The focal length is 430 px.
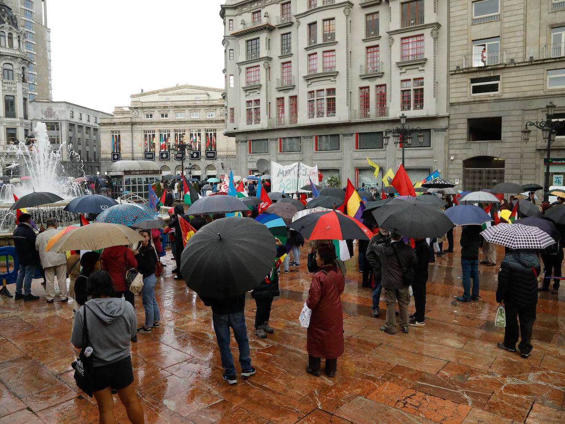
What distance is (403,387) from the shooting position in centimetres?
496

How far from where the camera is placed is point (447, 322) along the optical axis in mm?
7108

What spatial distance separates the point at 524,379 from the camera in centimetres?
513

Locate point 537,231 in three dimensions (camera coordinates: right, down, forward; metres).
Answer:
(3.42, 0.26, 5.68)

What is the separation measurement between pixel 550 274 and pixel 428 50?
23.9m

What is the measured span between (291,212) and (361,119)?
24399 mm

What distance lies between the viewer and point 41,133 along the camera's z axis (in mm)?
26546

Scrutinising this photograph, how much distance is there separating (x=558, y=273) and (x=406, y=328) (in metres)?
4.69

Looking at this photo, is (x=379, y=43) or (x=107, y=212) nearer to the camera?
(x=107, y=212)

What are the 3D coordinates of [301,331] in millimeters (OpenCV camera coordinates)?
(309, 1902, 6763)

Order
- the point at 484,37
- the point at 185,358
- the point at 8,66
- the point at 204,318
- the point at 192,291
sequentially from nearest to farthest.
the point at 185,358
the point at 204,318
the point at 192,291
the point at 484,37
the point at 8,66

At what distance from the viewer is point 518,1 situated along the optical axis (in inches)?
1025

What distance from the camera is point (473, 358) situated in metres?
5.70

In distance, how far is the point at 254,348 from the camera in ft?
20.0

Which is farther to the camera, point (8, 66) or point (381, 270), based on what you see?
point (8, 66)

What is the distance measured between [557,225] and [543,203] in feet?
5.38

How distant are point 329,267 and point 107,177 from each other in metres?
41.5

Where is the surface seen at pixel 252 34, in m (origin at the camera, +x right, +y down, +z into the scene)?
(-2.60, -15.52, 37.34)

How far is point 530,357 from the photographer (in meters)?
5.72

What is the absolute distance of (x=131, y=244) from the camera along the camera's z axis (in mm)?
5342

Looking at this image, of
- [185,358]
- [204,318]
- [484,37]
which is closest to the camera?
[185,358]

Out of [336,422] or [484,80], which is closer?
[336,422]

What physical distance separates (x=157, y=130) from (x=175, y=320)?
6313cm
